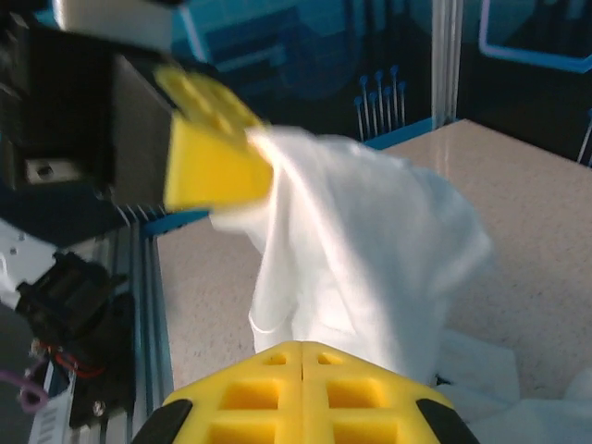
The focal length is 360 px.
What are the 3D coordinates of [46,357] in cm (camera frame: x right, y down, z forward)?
(-34.1, 17.9, 48.7)

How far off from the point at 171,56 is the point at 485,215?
51.6 cm

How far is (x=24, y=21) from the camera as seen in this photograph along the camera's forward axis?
11.9 centimetres

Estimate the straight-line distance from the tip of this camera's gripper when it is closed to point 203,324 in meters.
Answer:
0.42

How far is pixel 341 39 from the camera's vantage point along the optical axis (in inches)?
27.31

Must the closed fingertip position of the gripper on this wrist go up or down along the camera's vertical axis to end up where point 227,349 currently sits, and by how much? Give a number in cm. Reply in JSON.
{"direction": "down", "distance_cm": 11.8}

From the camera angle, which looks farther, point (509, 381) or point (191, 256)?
point (191, 256)

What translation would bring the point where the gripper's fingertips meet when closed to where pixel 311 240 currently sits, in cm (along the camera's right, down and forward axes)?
(0.4, -2.9, 4.6)

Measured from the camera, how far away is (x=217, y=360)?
0.44 meters

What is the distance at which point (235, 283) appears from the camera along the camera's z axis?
0.54 metres

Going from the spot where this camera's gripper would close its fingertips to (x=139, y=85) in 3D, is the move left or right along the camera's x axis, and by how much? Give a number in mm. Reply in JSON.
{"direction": "left", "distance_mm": 57}

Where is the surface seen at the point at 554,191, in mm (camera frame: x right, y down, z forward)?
(397, -54, 553)

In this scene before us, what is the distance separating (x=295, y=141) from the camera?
0.443 ft

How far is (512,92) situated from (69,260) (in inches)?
30.20

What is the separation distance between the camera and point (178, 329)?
1.598ft

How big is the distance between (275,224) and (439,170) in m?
0.60

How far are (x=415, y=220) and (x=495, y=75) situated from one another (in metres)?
0.70

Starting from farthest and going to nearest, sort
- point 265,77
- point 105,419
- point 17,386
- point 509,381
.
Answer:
1. point 265,77
2. point 17,386
3. point 105,419
4. point 509,381

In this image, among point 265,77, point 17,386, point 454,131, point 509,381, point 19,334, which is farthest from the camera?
point 454,131

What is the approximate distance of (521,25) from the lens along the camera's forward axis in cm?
60.9

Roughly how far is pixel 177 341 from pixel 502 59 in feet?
2.41

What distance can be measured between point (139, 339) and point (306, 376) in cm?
48.4

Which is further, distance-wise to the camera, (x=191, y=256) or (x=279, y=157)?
(x=191, y=256)

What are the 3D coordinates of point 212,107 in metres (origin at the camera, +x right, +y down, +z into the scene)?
(-0.033, -0.045, 0.138)

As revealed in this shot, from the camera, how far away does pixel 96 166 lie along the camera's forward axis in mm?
156

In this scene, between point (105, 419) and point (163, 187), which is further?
point (105, 419)

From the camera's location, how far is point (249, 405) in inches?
2.88
